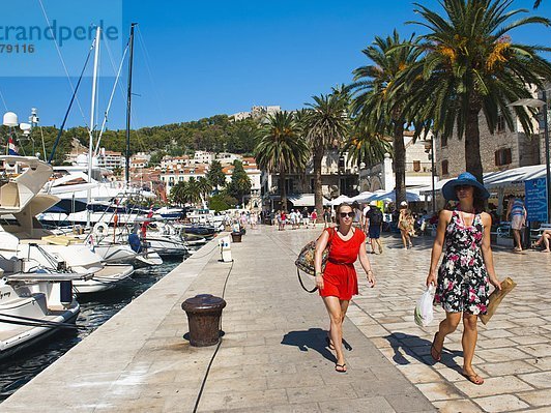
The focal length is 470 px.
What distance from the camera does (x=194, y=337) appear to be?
20.5 feet

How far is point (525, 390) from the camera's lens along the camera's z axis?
4315mm

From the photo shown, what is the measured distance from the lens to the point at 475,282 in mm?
4468

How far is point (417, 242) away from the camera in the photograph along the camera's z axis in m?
20.8

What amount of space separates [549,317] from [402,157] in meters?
21.6

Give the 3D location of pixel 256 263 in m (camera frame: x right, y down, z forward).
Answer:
(-0.65, 1.95, 16.13)

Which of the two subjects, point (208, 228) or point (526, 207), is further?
point (208, 228)

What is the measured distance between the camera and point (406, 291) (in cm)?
960

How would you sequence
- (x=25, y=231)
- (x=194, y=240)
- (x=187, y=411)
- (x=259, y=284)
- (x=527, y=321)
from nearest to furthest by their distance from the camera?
1. (x=187, y=411)
2. (x=527, y=321)
3. (x=259, y=284)
4. (x=25, y=231)
5. (x=194, y=240)

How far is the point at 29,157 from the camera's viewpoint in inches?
429

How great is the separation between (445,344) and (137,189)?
19605 millimetres

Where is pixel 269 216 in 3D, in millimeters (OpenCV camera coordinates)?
(-710, 1296, 58939)

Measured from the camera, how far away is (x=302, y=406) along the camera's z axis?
4218 millimetres

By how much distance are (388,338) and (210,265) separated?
34.6 ft

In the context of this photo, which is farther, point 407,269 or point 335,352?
point 407,269

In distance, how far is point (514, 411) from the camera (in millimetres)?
3900

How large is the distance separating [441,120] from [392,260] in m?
6.24

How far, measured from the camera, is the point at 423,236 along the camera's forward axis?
24.0 metres

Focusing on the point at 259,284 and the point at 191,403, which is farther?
the point at 259,284

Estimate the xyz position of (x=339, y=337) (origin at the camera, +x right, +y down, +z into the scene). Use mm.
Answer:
(676, 1395, 5006)

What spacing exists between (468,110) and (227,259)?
10.7m

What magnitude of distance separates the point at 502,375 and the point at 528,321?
7.86ft

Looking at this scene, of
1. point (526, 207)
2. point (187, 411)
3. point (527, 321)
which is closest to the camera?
point (187, 411)
